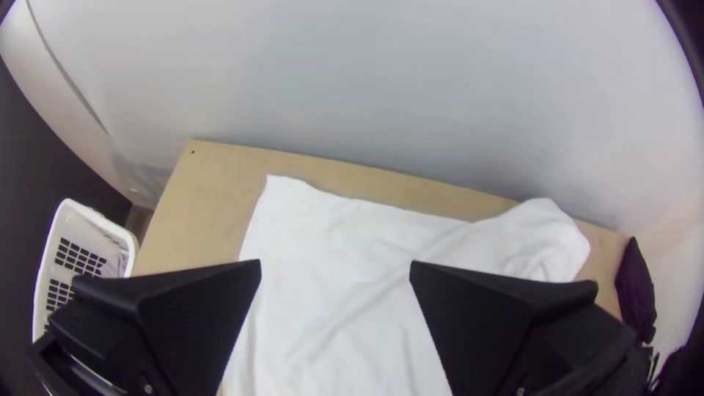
Please compare pixel (482, 171) and pixel (330, 279) and say which is nearer to the camera. Reply in plain English.
Answer:
Pixel (330, 279) is closer to the camera.
Please compare pixel (199, 45) and pixel (506, 42) and say which is nearer to the camera. Reply in plain English.
Answer:
Pixel (506, 42) is closer to the camera.
Please compare pixel (394, 332) and pixel (468, 325) and say which is nearer to the camera. Reply in plain English.
Answer:
Pixel (468, 325) is closer to the camera.
Estimate the distance between the camera and the shirt at pixel (353, 309). Reply in plain English.
Answer:
Its depth is about 29.6 cm.
What's the camera depth reading for pixel (494, 134)? Reply in plain English.
Answer:
30.5 cm, roughly.
What's the length of the vector from pixel (494, 134) to the shirt at pixel (353, 309)? Reply in plain English.
Answer:
31.3 cm or so.
